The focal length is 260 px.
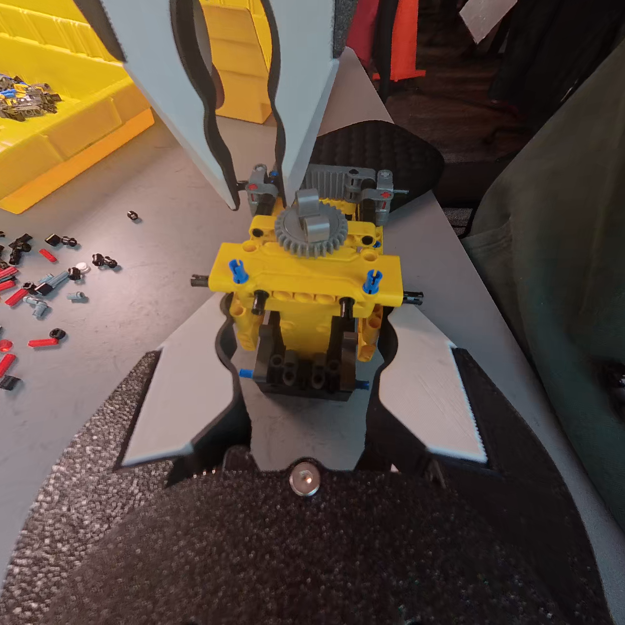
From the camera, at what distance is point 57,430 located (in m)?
0.155

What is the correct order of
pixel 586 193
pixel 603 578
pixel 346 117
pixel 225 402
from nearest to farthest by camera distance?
pixel 225 402, pixel 603 578, pixel 586 193, pixel 346 117

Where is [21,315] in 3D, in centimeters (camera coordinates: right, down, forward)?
(-21.2, 0.2, 19.1)

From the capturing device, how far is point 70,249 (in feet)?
0.731

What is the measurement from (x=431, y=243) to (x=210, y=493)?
0.256 metres

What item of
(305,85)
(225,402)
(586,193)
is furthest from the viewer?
(586,193)

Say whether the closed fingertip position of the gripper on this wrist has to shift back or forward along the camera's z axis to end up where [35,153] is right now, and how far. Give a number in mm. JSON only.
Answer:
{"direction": "forward", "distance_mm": 66}

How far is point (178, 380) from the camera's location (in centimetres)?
7.8

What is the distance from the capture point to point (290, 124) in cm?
10.4

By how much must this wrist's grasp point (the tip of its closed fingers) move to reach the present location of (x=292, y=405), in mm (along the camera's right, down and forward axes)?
(-13, 74, 16)

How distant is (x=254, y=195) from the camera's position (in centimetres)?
12.8

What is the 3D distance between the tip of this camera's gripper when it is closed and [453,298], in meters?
0.132

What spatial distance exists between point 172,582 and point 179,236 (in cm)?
24.5

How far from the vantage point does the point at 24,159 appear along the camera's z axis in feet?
0.705

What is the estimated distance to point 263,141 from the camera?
319 millimetres

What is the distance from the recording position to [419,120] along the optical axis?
70.04 inches

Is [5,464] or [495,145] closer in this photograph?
[5,464]

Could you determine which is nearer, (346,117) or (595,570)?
(595,570)

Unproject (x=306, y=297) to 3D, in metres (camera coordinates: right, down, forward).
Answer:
(-0.002, -0.006, 0.102)

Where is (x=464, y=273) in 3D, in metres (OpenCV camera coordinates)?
(0.133, -0.034, 0.229)

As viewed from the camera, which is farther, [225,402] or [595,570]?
[225,402]

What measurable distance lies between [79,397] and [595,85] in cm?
42.1

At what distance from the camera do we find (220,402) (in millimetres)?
72

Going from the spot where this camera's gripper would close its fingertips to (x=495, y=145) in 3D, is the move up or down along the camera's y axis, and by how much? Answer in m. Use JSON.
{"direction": "up", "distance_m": 1.037}

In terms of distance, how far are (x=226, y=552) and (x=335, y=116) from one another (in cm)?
44.1

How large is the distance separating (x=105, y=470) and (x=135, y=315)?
166 millimetres

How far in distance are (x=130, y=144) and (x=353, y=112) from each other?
28.7 cm
